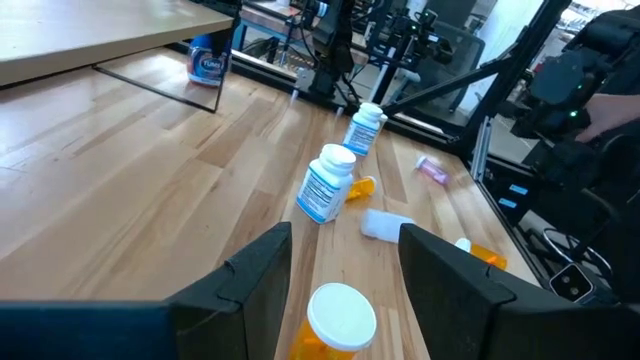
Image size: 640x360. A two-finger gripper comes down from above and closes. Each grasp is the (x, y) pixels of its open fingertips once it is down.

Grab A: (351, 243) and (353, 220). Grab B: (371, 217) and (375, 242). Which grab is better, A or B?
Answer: B

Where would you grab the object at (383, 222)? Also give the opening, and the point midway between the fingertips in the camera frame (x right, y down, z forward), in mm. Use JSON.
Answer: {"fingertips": [[353, 221], [400, 237]], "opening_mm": 63, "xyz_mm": [67, 58, 398]}

